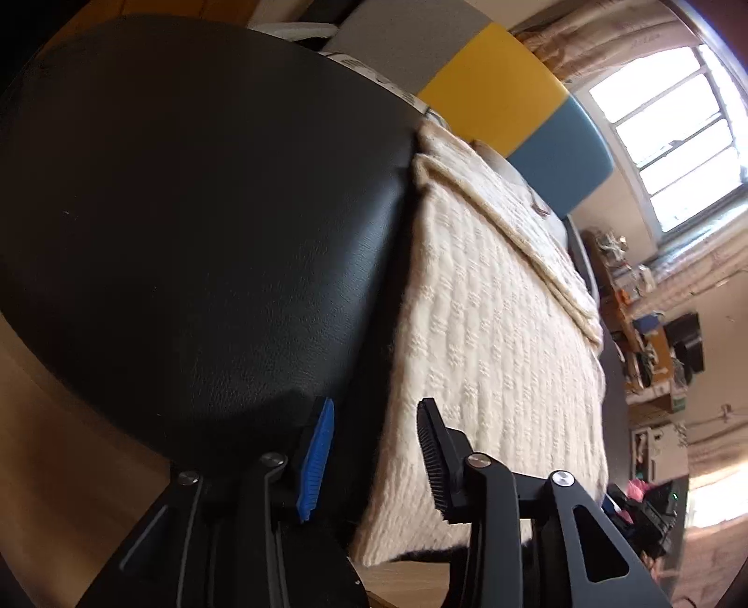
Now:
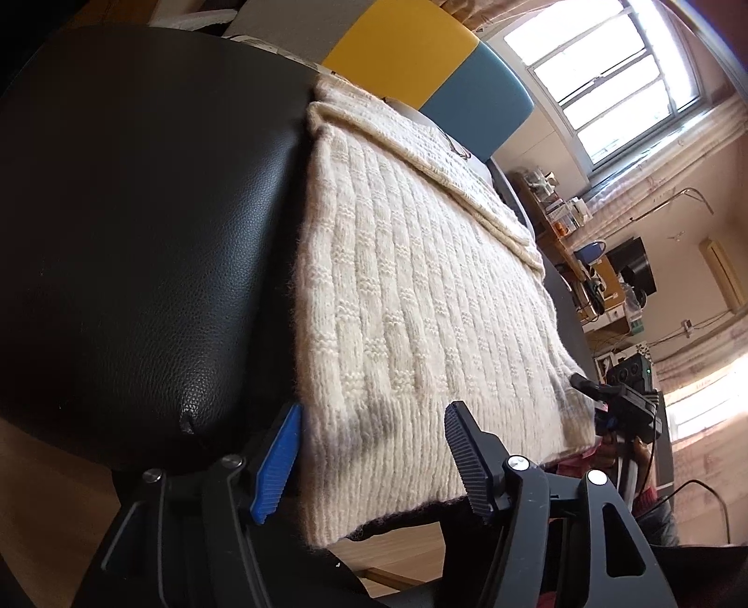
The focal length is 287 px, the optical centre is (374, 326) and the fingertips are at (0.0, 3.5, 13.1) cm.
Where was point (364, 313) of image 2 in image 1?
[448, 383]
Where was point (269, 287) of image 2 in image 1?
[369, 343]
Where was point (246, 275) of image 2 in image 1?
[351, 330]
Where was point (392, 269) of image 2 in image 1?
[475, 342]
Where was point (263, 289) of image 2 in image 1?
[363, 344]
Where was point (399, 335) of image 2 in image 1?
[472, 405]
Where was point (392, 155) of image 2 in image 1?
[485, 220]
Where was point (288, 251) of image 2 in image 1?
[392, 314]
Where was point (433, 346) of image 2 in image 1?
[495, 417]
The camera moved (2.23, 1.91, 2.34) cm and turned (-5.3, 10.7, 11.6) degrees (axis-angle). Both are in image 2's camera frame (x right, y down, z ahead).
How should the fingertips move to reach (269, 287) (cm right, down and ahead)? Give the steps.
In image 1: (369, 343)
Lens distortion: too large to triangulate
Depth by eye: about 14.6 cm
Right of the camera: about -5.6 cm
Down from the camera: about -2.1 cm
From the fingertips = (right, down, depth) - fingertips = (-5.6, -2.1, 14.6) - (0.0, 3.5, 13.1) = (-5.6, -5.6, 1.5) cm
Would the fingertips close on that exact spot? no
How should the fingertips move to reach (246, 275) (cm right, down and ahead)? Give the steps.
In image 1: (351, 330)
Lens distortion: too large to triangulate
Depth by eye: about 13.7 cm
Right of the camera: about -6.6 cm
Down from the camera: about -2.7 cm
From the fingertips = (right, down, depth) - fingertips = (-6.6, -2.7, 13.7) - (0.0, 3.5, 13.1) = (-6.6, -6.2, 0.6) cm
Would the fingertips close on that exact spot? no
